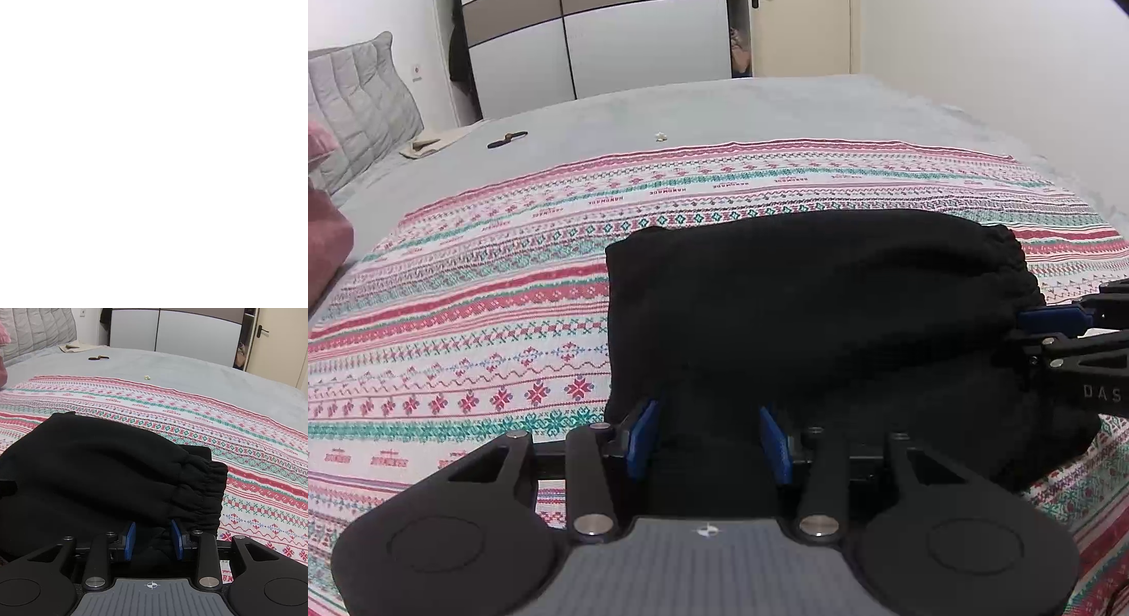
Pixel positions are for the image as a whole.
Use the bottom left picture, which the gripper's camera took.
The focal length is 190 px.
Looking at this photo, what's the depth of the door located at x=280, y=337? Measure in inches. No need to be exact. 63 in
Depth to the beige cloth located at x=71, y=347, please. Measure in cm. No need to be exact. 130 cm
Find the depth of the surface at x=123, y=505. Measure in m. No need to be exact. 0.14 m
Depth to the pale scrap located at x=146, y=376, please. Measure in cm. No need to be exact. 61 cm
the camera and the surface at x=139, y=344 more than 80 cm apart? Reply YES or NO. YES
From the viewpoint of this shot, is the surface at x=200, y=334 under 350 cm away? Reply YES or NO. YES
